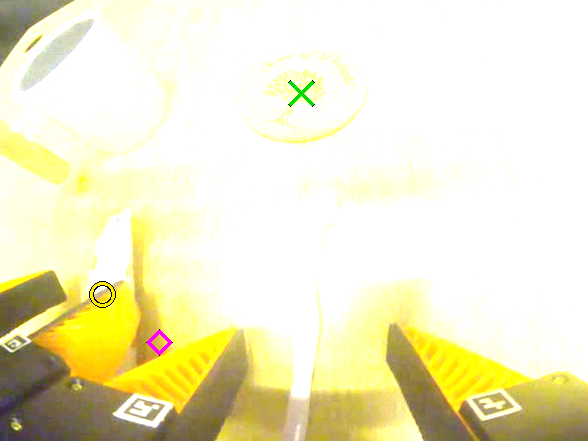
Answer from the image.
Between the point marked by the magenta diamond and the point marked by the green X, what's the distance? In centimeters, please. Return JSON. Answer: {"estimate_cm": 21.1}
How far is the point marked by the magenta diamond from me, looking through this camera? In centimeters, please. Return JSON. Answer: {"estimate_cm": 17.9}
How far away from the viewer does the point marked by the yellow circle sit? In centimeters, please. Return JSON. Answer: {"estimate_cm": 15.0}
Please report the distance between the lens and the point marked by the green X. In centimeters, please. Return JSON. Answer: {"estimate_cm": 19.8}
